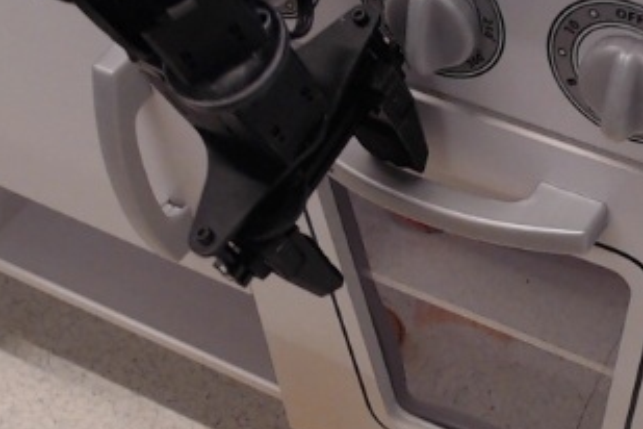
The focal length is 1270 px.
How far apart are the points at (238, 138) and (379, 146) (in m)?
0.077
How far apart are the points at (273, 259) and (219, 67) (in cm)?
7.6
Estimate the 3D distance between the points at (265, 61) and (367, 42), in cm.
6.0
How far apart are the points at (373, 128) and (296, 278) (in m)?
0.065
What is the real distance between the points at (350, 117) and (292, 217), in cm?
4.1
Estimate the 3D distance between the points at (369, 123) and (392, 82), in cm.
2.9
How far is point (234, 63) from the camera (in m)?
0.380
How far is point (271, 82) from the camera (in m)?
0.382
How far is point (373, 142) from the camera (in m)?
0.483
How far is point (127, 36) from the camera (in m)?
0.361
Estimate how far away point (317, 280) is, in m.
0.451
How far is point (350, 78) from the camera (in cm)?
43.1
